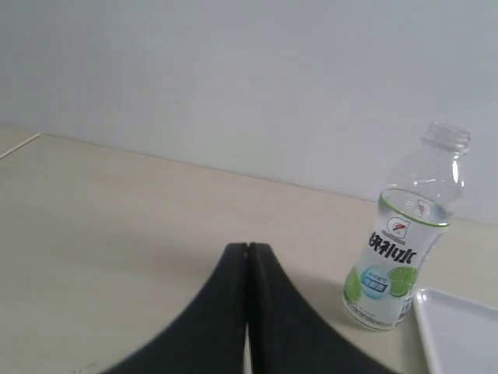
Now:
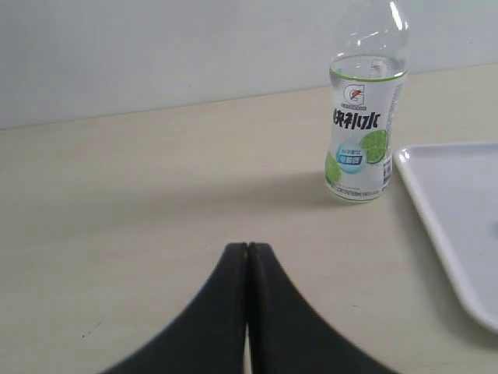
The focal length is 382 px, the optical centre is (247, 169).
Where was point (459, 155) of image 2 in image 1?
[474, 314]
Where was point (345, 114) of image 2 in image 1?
[383, 241]
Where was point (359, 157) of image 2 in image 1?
[384, 286]
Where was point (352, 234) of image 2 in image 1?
hidden
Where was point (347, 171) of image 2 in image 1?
[367, 295]
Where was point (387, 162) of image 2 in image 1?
[408, 299]
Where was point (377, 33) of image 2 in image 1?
[434, 180]
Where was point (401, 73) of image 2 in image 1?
[445, 224]
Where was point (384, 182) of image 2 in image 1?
[400, 318]
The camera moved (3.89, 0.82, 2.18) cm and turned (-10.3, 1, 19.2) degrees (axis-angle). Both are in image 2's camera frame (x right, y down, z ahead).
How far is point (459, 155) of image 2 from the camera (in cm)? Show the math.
Match in image 1: (474, 314)
Lens distortion: small
With the camera's turn undone = (474, 314) rotated by (10.3, -1, -19.2) degrees = (480, 163)
Parallax in x = 480 − 459 = 21 px
Pixels from centre = 480 − 247 = 233 px
Depth = (focal length × move right − pixels from centre × move ahead) ÷ parallax = (382 × 3.89 − 233 × 2.18) ÷ 21 = (1485.98 − 507.94) ÷ 21 = 978.04 ÷ 21 = 46.6 cm
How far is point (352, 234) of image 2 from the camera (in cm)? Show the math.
Match in image 1: hidden, so can't triangulate
Estimated depth ≈ 37.2 cm
